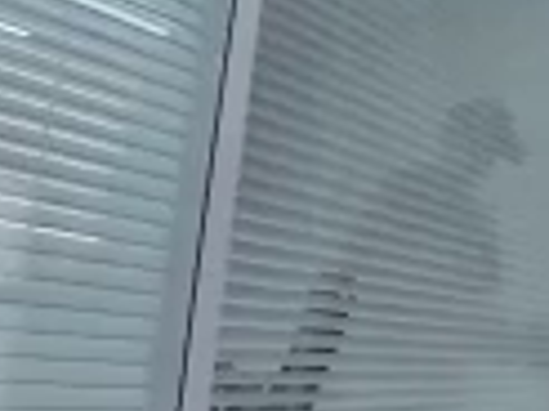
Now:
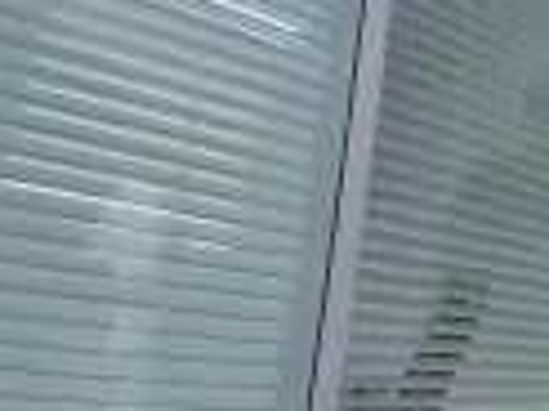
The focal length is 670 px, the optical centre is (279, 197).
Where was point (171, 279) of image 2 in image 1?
[36, 273]
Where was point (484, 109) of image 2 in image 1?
[354, 109]
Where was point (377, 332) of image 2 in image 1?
[248, 326]
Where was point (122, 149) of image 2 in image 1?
out of view
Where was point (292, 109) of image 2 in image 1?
[161, 104]
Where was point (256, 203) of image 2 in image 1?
[124, 199]
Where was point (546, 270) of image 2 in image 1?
[416, 267]
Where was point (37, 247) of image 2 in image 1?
out of view
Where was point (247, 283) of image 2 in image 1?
[115, 282]
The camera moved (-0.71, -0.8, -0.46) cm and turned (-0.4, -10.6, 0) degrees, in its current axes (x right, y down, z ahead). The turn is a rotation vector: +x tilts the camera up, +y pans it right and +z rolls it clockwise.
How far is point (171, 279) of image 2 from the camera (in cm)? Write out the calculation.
In image 1: (36, 273)
Lens distortion: too large to triangulate
Depth by eye ~ 60.3 cm
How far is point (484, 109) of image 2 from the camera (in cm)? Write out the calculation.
In image 1: (354, 109)
Lens distortion: small
Corrected for the turn = (354, 109) rotated by (0.4, 10.6, 0) degrees = (484, 101)
Parallax in y = 101 - 109 = -8 px, too small to triangulate
Depth by eye ~ 80.4 cm
